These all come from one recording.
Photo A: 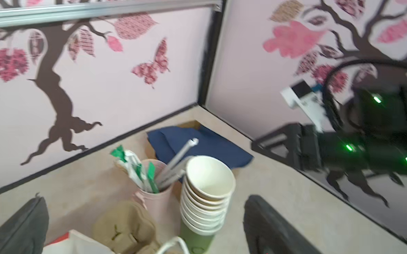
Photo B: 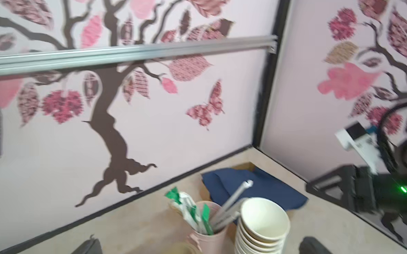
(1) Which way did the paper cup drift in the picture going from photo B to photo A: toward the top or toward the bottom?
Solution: toward the top
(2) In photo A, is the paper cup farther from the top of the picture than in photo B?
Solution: no
